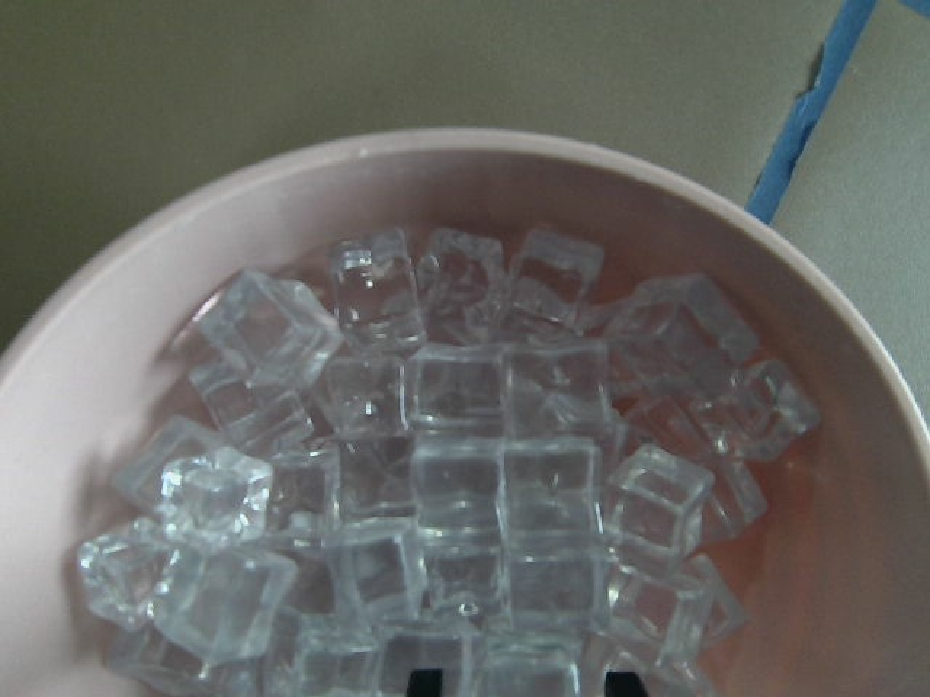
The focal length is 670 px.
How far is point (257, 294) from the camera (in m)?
0.156
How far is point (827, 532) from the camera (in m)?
0.164
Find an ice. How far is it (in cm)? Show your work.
Pixel: (269, 325)
Edges: (230, 285), (316, 375)
Span in pixels = sqrt((316 - 230)^2 + (375 - 285)^2) = 124 px
Real span ≈ 3.0 cm
Depth = focal length * real span / span in pixels = 670 * 3.0 / 124 = 16.2 cm
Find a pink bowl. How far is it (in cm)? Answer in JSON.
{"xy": [829, 574], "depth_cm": 16.5}
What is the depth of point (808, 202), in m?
0.226
